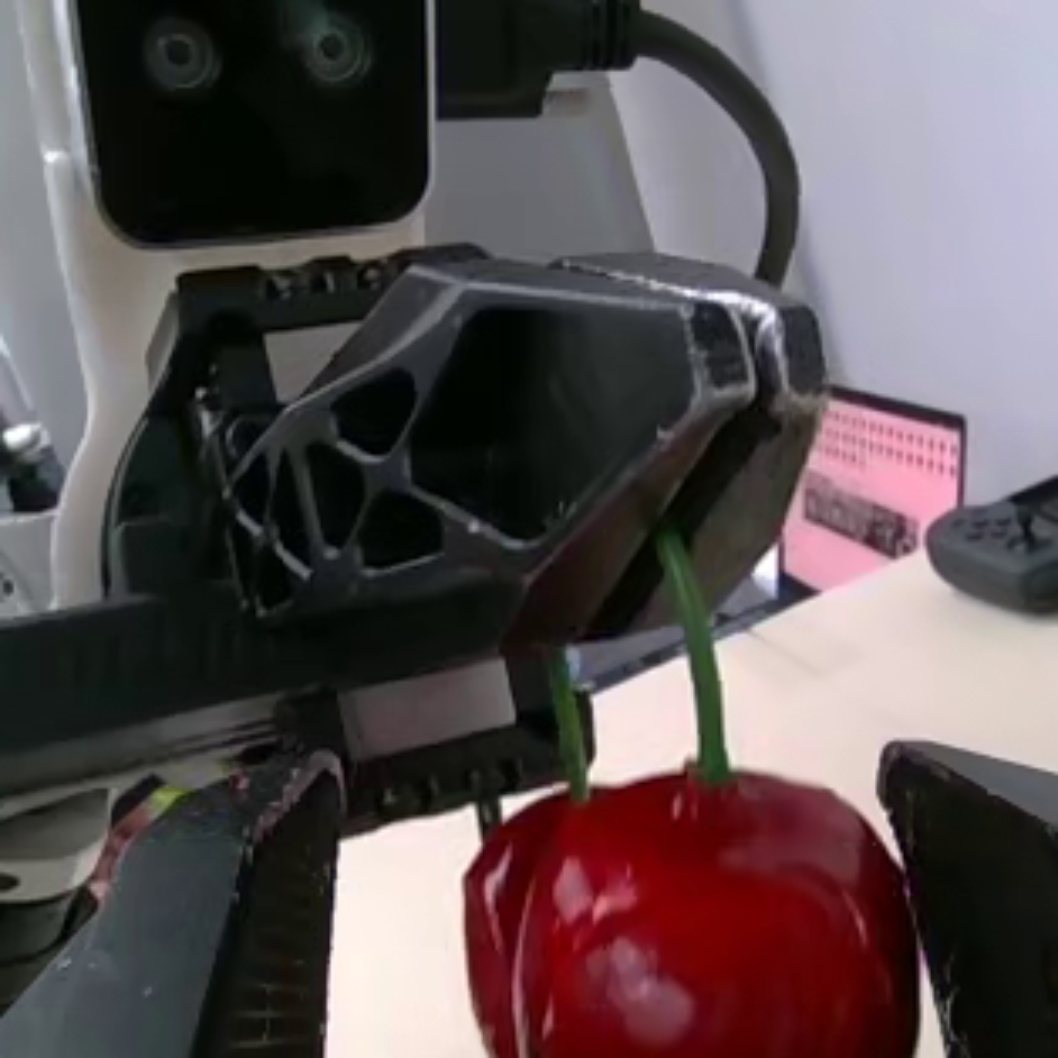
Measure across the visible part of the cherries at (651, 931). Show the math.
True span ≈ 3.1 cm
Endpoints: (486, 1044), (843, 802)
Apparent span = sqrt((843 - 486)^2 + (1044 - 802)^2) = 431 px
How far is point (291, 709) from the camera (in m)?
0.130
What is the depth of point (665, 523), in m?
0.090
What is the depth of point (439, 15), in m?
0.163
